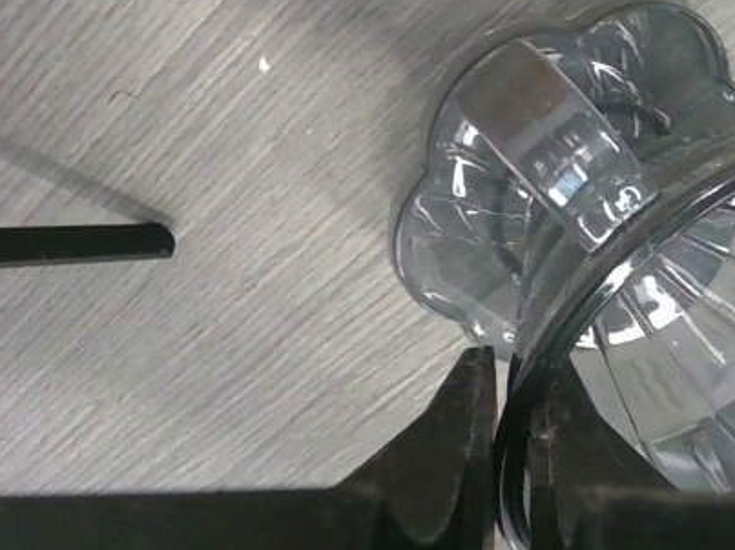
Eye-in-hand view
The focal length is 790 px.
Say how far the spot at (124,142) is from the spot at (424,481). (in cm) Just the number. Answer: 12.9
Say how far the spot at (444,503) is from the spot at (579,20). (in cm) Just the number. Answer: 12.9
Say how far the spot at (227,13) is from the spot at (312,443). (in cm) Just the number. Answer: 14.6
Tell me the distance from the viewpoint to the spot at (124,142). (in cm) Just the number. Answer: 18.7
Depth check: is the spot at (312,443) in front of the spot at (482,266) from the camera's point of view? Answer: no
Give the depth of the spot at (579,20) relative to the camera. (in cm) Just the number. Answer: 17.0
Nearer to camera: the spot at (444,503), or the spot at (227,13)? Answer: spot at (444,503)
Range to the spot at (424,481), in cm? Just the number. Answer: 8.4
